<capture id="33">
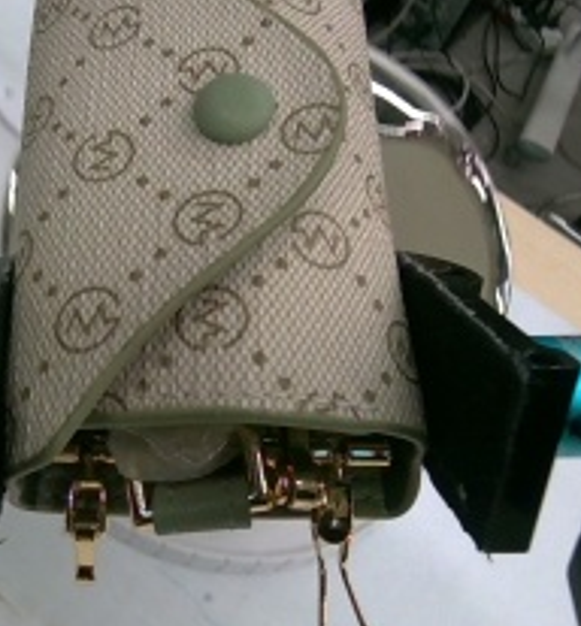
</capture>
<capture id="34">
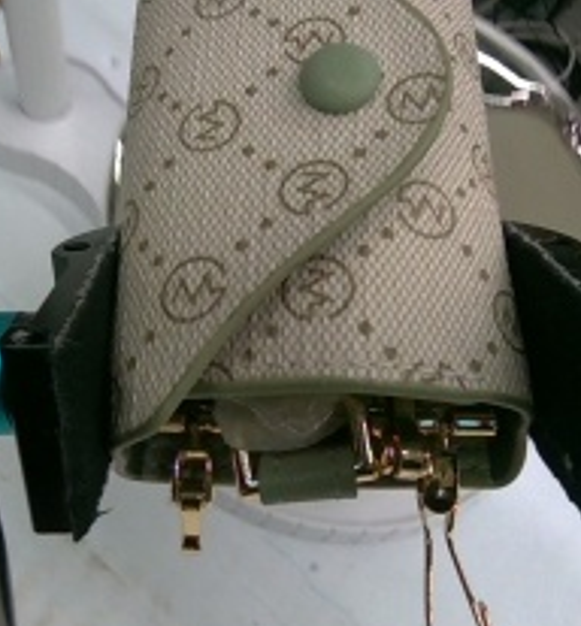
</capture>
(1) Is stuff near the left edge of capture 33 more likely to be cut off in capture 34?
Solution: No
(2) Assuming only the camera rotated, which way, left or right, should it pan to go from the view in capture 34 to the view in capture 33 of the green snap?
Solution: Right
